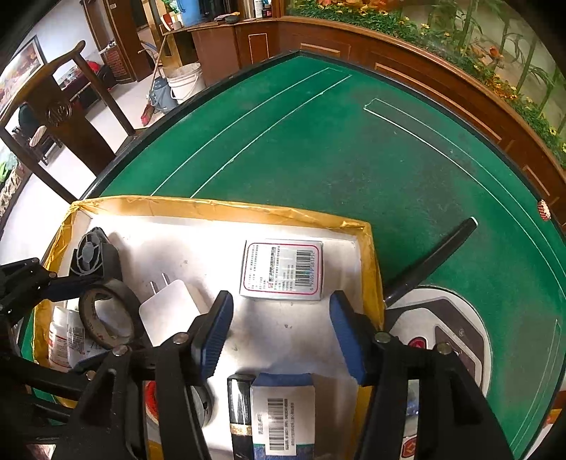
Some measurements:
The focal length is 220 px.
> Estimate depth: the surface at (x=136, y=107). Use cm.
About 168.7 centimeters
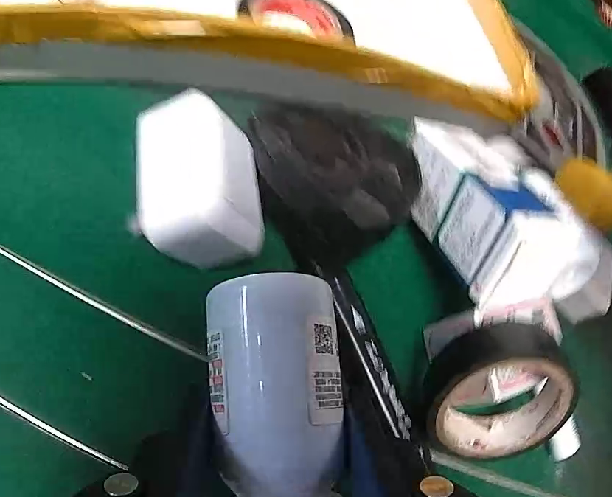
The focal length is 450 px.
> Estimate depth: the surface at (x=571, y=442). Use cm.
About 17.3 centimeters
